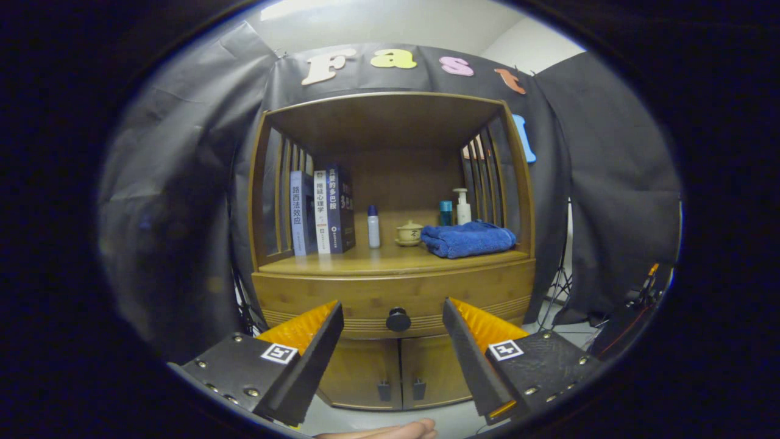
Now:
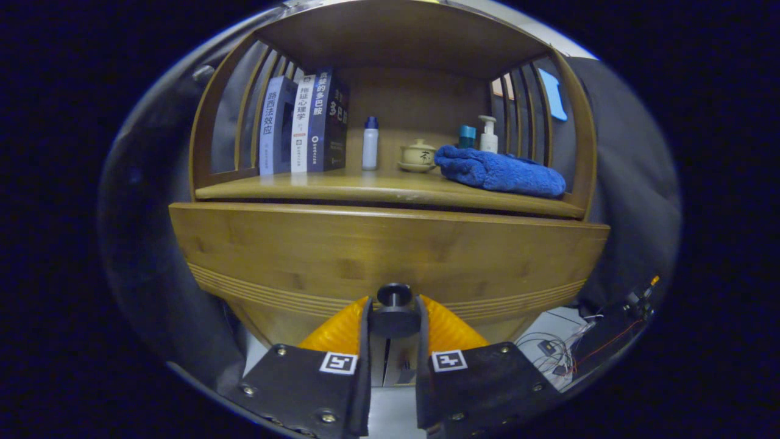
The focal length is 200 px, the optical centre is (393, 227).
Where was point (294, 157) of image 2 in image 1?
[319, 242]
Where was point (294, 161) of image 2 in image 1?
[320, 245]
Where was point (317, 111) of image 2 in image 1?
[332, 206]
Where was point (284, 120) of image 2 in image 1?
[308, 209]
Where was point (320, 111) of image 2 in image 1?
[335, 206]
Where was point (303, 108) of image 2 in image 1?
[321, 202]
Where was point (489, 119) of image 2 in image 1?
[461, 191]
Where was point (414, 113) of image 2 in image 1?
[403, 195]
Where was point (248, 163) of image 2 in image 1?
[286, 245]
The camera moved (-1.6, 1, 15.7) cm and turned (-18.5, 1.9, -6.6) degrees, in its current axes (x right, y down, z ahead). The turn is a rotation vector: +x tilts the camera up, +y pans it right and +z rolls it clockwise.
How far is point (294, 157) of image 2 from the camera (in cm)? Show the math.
Match in image 1: (319, 242)
Lens distortion: too large to triangulate
Depth by eye ≈ 31.3 cm
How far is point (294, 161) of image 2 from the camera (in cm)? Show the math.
Match in image 1: (320, 245)
Lens distortion: too large to triangulate
Depth by eye ≈ 31.7 cm
